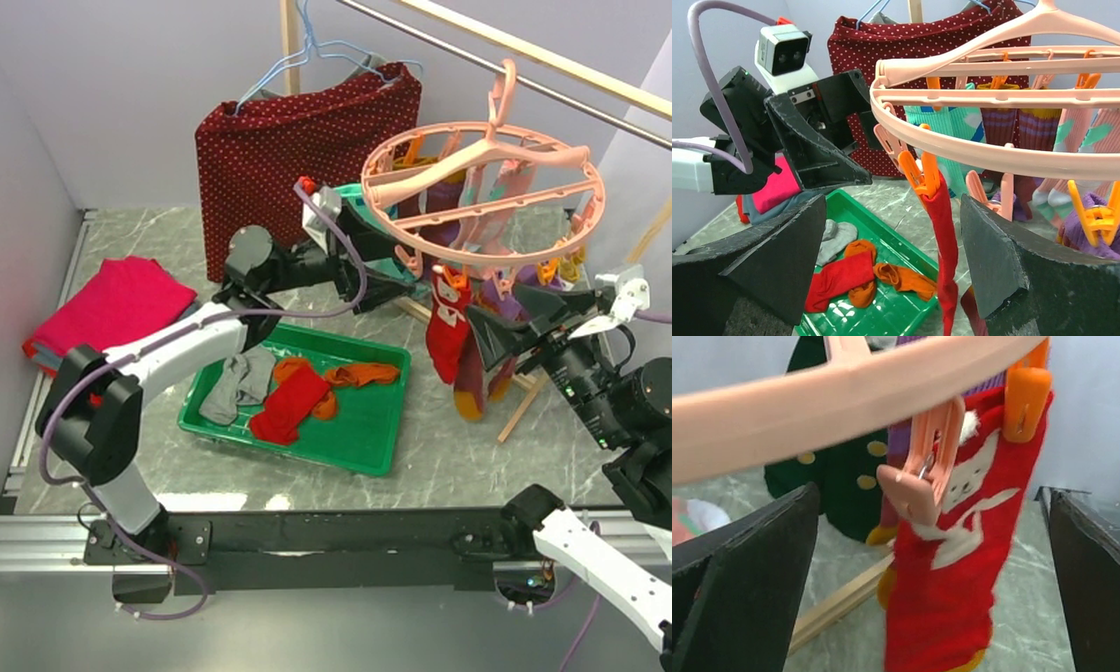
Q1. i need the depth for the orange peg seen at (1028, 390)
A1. around 0.183 metres

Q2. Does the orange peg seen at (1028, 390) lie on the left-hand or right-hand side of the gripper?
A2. right

